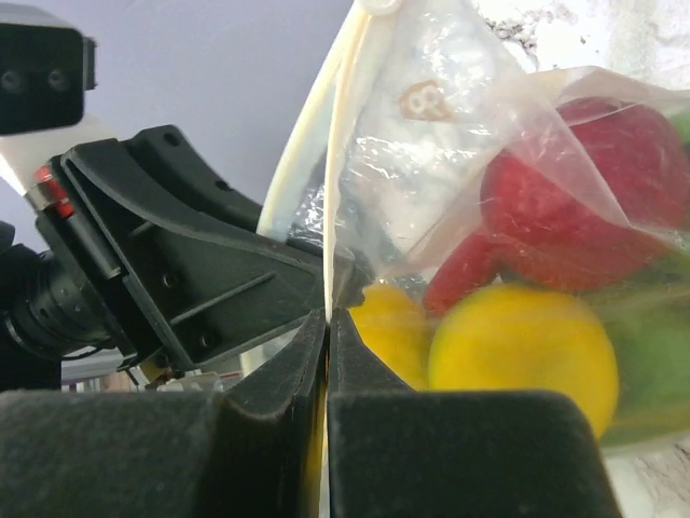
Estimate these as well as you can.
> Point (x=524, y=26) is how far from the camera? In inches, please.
12.7 inches
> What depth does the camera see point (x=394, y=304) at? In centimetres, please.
19.9 centimetres
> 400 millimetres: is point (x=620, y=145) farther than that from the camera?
No
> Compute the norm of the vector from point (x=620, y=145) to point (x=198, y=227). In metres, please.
0.204 metres
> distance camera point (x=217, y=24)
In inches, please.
16.9 inches
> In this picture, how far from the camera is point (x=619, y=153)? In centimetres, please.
20.9 centimetres
